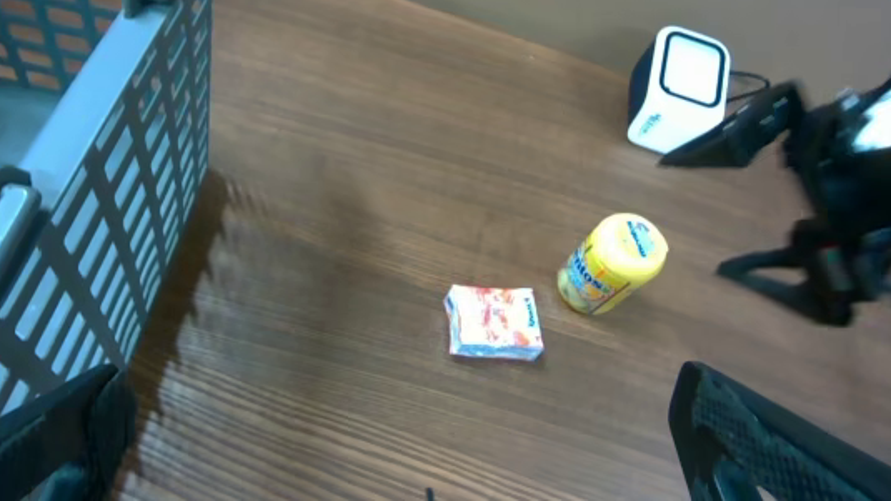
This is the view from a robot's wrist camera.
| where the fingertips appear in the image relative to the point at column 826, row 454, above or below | Above. |
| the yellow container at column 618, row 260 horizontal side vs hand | Right. |
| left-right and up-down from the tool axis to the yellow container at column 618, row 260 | Right 16.6 cm, down 15.0 cm. |
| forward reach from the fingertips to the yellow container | 28.2 cm. |
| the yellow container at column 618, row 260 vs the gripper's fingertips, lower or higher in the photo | Higher. |
